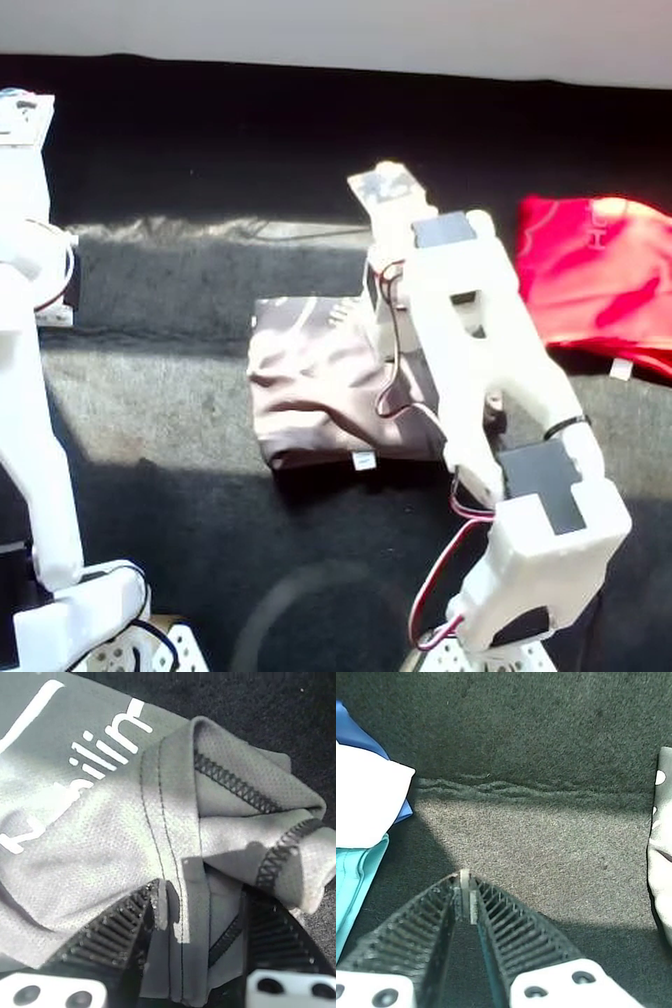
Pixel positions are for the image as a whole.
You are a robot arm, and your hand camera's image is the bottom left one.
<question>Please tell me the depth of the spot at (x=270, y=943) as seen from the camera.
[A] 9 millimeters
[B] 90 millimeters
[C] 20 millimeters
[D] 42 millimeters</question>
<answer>[B]</answer>
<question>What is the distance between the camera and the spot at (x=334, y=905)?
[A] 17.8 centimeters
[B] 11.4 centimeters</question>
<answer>[A]</answer>
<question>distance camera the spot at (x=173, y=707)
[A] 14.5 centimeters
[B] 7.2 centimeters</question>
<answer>[A]</answer>
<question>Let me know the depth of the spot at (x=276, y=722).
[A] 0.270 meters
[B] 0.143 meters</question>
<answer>[B]</answer>
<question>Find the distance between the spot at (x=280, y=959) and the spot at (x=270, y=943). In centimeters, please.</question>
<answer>0.6 centimeters</answer>
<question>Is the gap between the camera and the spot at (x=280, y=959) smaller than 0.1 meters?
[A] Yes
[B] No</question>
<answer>[A]</answer>
